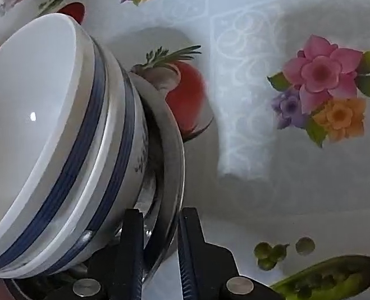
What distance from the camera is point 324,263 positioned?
0.124 metres

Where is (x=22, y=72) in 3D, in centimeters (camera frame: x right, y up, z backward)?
(-8.1, 3.8, -15.5)

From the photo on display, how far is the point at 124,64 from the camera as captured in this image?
22.7 centimetres

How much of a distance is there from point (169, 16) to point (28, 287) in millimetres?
185

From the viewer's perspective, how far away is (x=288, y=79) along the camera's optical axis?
0.161 m

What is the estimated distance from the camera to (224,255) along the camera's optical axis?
3.74 inches

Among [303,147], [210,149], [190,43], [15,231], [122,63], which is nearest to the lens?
[15,231]

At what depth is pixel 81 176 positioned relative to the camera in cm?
10.2

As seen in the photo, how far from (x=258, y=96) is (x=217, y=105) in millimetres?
22

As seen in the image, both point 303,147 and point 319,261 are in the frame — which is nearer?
point 319,261

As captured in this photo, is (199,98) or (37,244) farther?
(199,98)

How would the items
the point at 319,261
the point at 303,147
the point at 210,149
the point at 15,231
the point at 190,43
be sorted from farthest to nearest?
the point at 190,43 > the point at 210,149 > the point at 303,147 > the point at 319,261 > the point at 15,231

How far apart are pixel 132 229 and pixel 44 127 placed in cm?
8.5

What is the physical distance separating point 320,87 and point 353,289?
0.089 meters

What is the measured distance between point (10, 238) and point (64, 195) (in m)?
0.024

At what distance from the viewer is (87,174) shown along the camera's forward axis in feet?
0.338

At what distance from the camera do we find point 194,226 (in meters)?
0.108

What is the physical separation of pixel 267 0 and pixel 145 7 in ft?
0.322

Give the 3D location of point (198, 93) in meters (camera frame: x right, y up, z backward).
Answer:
(0.007, 0.031, -0.186)

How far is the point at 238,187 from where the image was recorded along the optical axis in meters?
0.155

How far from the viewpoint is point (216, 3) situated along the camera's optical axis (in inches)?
7.99

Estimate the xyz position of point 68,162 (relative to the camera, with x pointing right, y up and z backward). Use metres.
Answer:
(-0.034, -0.004, -0.097)

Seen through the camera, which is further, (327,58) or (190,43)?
(190,43)
